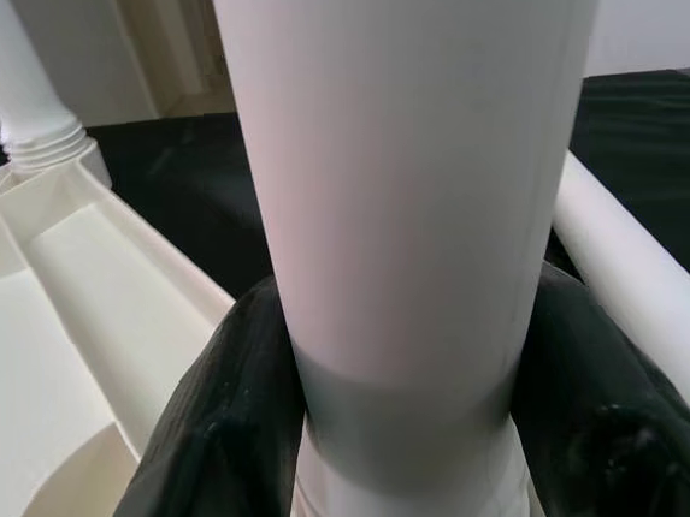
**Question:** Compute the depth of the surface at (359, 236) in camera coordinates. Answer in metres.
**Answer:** 0.05 metres.

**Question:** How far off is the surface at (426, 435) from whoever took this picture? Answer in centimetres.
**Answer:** 7 centimetres.

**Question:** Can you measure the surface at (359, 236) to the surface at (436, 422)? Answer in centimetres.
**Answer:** 3 centimetres.

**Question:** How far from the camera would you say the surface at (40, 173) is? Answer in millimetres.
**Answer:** 326 millimetres.

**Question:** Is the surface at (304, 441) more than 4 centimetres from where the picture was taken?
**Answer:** Yes.

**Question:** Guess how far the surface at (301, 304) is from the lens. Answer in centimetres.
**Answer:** 6 centimetres.

